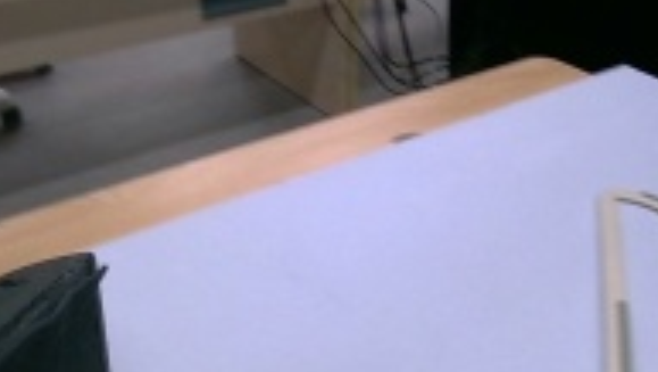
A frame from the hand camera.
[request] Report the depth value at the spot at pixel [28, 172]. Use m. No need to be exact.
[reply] 1.72 m
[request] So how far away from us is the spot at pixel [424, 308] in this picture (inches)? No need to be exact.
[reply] 16 in
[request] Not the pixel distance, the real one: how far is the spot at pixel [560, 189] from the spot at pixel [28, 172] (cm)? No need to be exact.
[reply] 146 cm
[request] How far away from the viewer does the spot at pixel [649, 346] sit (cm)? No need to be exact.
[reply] 39 cm
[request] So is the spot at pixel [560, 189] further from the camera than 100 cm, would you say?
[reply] no
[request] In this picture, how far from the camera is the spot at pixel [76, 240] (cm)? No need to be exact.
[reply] 51 cm
